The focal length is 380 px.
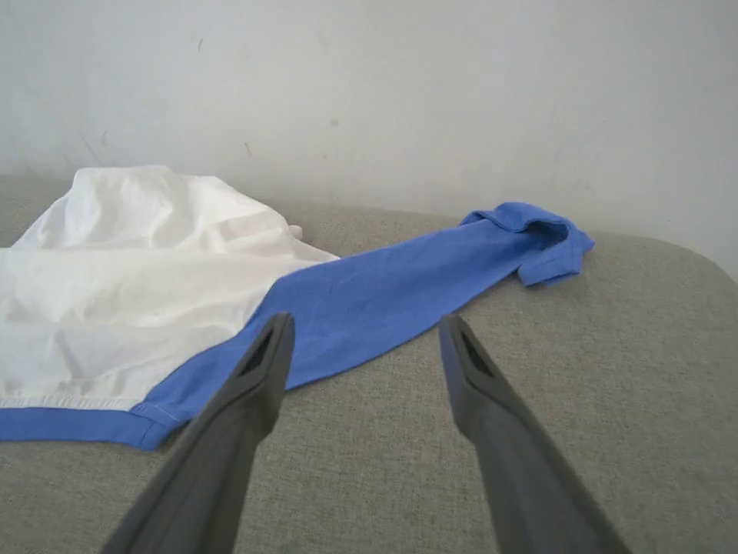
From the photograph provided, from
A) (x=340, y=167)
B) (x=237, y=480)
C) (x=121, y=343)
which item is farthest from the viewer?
(x=340, y=167)

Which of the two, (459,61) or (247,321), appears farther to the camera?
(459,61)

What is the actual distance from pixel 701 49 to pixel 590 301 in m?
0.264

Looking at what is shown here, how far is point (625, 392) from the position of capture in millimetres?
256

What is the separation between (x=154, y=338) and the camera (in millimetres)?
253

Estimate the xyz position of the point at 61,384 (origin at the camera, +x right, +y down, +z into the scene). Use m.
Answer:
(-0.196, 0.068, 0.236)

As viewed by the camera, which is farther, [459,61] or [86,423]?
[459,61]

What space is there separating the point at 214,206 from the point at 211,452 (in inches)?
13.54

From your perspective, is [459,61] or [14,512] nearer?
[14,512]

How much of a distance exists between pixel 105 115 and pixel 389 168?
403 mm

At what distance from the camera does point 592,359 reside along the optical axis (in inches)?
10.77

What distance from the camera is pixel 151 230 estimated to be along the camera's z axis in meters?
0.347

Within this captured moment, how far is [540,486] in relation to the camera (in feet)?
0.205

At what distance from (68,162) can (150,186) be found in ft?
1.181

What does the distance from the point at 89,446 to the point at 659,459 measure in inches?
13.38

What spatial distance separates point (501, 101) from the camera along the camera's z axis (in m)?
0.410

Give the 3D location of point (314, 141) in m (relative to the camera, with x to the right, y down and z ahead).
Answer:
(-0.072, -0.175, 0.486)

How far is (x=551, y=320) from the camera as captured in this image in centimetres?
29.8

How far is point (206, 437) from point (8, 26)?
66.4 centimetres

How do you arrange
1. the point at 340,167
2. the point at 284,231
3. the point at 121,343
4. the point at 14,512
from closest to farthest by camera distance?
the point at 14,512 < the point at 121,343 < the point at 284,231 < the point at 340,167

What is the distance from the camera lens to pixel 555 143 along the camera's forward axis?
43.0cm

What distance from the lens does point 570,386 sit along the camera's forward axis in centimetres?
25.6

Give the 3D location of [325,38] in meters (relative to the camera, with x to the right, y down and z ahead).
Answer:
(-0.047, -0.253, 0.398)
